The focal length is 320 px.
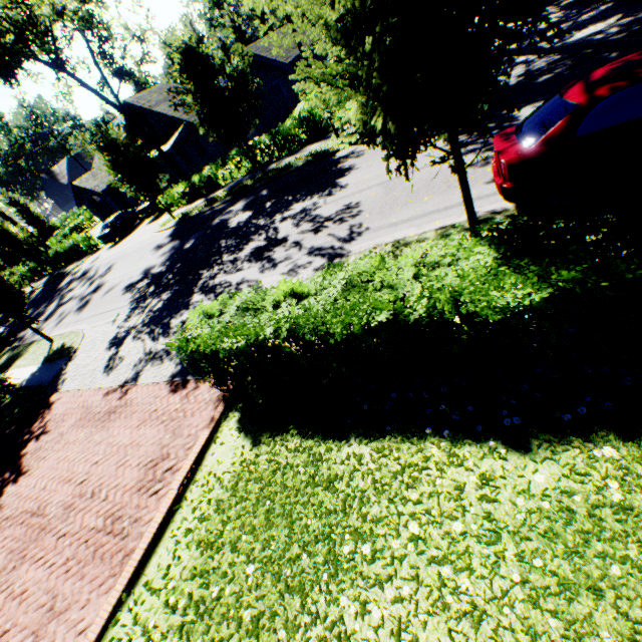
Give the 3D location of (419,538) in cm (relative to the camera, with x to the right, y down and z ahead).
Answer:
(103, 226, 334)

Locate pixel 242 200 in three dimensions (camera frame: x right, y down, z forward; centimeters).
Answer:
(-429, -658, 1747)

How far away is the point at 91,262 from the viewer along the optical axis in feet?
87.7

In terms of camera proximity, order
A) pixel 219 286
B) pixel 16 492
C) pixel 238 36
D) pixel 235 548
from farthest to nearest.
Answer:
pixel 238 36
pixel 219 286
pixel 16 492
pixel 235 548

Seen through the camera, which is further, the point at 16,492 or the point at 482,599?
the point at 16,492

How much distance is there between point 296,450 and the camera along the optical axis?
487cm

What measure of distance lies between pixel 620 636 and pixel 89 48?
30.8m

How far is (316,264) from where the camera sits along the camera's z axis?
8.88 metres

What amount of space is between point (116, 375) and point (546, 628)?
11163 millimetres

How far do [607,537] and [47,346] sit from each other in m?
20.4

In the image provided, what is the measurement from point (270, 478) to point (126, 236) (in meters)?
29.2

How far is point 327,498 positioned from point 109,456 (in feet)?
18.5

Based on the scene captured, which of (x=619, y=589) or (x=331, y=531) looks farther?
(x=331, y=531)

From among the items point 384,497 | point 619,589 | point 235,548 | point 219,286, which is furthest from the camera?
point 219,286

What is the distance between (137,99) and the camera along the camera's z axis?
2933cm

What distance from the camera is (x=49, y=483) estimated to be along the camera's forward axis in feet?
24.0

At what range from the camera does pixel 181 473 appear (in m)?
5.59

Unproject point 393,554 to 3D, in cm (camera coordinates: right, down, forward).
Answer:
(76, 243, 335)

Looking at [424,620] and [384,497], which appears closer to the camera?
[424,620]

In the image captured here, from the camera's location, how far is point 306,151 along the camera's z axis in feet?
57.3

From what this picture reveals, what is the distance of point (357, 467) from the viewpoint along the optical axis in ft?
13.8

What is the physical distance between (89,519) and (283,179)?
15353 mm

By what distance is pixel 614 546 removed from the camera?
268 centimetres
